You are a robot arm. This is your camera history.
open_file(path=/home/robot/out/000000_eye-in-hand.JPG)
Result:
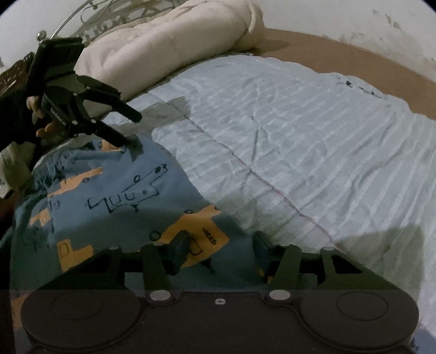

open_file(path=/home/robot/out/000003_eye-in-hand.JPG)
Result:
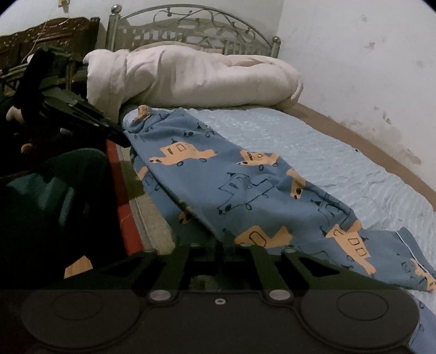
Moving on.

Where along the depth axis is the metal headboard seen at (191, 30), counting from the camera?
1196 millimeters

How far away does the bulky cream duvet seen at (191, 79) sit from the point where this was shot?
534 millimeters

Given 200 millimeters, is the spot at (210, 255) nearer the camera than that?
Yes

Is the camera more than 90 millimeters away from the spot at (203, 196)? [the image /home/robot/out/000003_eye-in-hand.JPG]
Yes

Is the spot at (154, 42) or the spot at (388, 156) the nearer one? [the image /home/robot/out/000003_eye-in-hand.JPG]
The spot at (388, 156)

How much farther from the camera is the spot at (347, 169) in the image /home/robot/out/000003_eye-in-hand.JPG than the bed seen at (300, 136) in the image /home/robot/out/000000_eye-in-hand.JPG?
201 millimeters

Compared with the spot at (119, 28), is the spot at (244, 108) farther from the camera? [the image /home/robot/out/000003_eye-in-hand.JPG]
No

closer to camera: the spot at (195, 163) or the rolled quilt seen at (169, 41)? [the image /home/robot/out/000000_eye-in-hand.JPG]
The spot at (195, 163)

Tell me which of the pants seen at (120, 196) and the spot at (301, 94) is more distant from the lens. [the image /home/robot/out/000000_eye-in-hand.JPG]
The spot at (301, 94)

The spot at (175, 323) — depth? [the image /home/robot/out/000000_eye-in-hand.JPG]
43 millimeters

